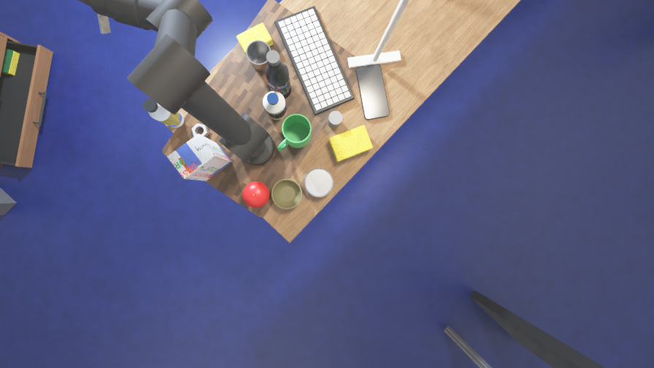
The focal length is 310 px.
The distance between the lens and the point at (278, 87) is 82.9 centimetres.
The difference in camera distance, the point at (346, 196) minus the sponge near (253, 35), is 72.1 centimetres.
Between the point at (228, 47) and the bottle near (277, 74), the one lying at greater depth is the point at (228, 47).
The range from the camera to the point at (514, 174) is 167.9 centimetres.
The camera is separated from the point at (188, 80) by 48.4 centimetres.
